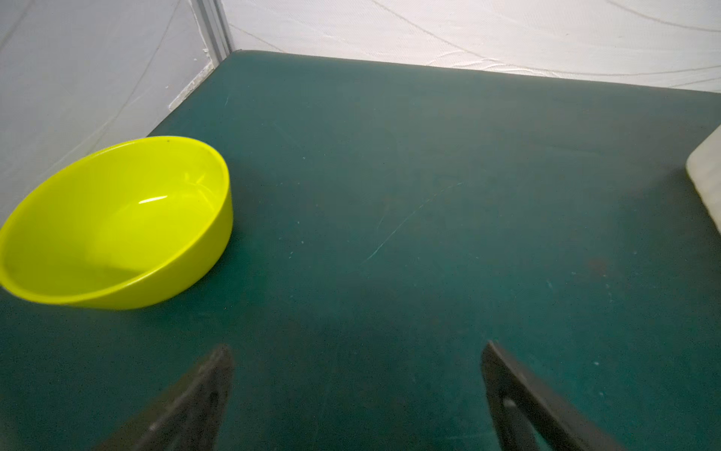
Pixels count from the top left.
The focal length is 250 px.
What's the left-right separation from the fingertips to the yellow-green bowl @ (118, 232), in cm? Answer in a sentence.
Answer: Measured sideways from the fingers, the position of the yellow-green bowl @ (118, 232) is 17.2 centimeters left.
